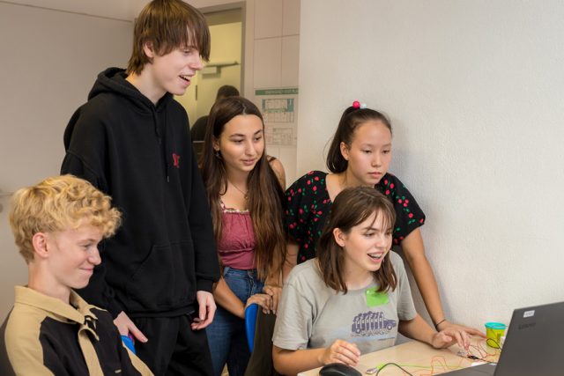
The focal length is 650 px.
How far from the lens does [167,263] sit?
195 cm

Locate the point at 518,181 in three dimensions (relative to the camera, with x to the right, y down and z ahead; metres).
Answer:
(0.80, -0.02, 2.21)

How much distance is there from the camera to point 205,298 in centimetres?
211

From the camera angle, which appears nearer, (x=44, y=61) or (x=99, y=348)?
(x=99, y=348)

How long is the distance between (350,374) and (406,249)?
2.75 ft

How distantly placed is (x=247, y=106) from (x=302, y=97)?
501 millimetres

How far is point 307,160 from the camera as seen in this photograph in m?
2.89

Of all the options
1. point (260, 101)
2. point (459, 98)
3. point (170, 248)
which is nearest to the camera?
point (170, 248)

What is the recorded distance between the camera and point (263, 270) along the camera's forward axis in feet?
8.11

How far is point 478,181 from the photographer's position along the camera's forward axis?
233cm

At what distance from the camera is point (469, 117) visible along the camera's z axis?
2.34m

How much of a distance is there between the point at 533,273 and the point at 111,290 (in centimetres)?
136

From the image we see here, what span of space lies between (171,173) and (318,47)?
3.52 ft

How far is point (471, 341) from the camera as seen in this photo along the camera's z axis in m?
2.20

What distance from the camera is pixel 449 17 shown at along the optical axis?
93.7 inches

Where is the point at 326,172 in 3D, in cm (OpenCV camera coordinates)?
(19, -7, 280)

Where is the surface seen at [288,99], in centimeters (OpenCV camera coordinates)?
(4, -51, 381)

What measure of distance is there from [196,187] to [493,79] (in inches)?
42.8

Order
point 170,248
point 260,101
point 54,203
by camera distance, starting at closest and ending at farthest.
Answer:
point 54,203 → point 170,248 → point 260,101

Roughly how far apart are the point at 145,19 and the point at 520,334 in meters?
1.34

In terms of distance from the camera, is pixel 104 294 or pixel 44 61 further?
pixel 44 61

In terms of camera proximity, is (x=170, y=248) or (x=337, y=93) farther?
(x=337, y=93)

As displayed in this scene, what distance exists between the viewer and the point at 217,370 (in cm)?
243
